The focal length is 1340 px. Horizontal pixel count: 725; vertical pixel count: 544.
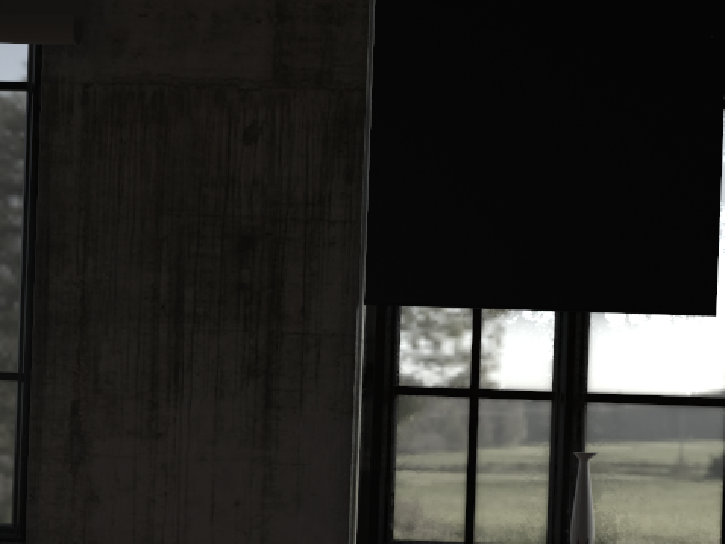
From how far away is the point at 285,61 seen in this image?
4.83 meters

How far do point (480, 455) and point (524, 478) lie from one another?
17 centimetres

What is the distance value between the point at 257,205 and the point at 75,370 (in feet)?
2.82

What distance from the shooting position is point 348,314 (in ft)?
15.4

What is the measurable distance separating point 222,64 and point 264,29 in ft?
0.62

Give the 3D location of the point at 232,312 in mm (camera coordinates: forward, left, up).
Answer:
(4758, 445, -146)

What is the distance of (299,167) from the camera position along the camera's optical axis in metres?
4.78

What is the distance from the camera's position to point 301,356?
4701mm

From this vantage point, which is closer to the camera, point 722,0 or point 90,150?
point 722,0

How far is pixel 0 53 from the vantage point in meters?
5.11

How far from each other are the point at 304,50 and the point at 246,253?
2.39 feet

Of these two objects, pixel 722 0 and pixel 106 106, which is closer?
pixel 722 0

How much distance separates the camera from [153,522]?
186 inches

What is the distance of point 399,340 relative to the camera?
187 inches

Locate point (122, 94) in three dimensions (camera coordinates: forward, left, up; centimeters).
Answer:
(491, 82, 61)

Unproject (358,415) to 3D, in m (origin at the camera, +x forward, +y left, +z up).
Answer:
(4.74, 0.01, -0.51)

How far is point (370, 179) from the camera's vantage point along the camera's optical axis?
4.75m

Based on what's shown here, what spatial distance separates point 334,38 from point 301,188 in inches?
20.8

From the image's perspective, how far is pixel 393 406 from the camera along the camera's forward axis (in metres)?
4.73

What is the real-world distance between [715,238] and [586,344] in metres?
0.57
